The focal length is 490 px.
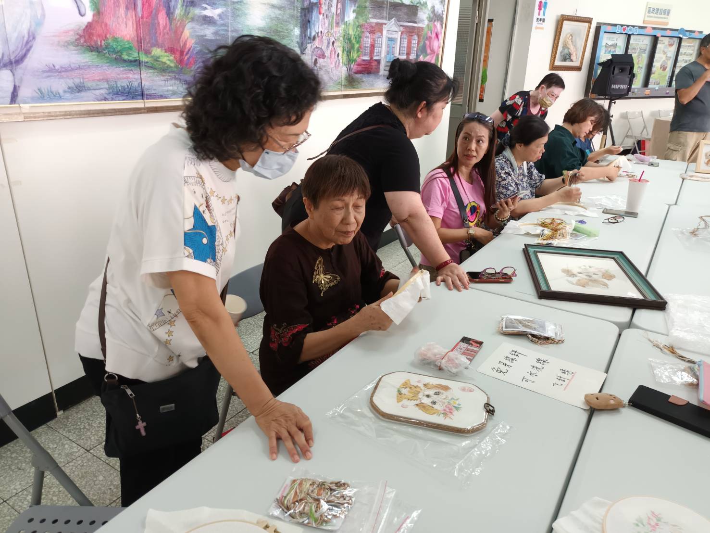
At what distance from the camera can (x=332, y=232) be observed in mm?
1395

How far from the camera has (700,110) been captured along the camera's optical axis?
14.6ft

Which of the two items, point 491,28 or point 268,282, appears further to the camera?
point 491,28

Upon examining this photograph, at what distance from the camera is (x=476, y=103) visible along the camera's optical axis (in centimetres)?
579

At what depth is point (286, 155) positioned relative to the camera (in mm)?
1095

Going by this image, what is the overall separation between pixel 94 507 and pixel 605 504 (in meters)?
1.04

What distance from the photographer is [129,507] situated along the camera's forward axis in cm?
80

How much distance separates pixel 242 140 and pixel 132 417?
2.23 feet

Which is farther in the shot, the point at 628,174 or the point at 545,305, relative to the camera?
the point at 628,174

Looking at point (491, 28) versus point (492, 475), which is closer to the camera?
point (492, 475)

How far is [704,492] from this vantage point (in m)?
0.84

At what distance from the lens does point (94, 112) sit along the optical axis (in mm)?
1948

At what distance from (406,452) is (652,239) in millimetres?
1860

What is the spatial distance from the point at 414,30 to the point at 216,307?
3542 millimetres

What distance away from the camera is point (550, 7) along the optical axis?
5.75 metres

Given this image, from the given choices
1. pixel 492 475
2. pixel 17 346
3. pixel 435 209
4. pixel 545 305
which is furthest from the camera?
pixel 435 209

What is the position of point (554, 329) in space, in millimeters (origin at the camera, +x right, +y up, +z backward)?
(550, -175, -1361)

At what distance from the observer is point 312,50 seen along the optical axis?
9.84 ft

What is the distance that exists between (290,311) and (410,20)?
3194mm

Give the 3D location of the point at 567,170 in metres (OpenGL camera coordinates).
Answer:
(1.50, 0.67, -3.46)

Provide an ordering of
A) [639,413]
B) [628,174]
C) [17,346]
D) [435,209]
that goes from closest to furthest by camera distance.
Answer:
1. [639,413]
2. [17,346]
3. [435,209]
4. [628,174]

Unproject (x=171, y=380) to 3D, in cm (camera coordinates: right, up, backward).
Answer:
(-43, -26, -115)

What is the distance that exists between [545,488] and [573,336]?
2.03 feet
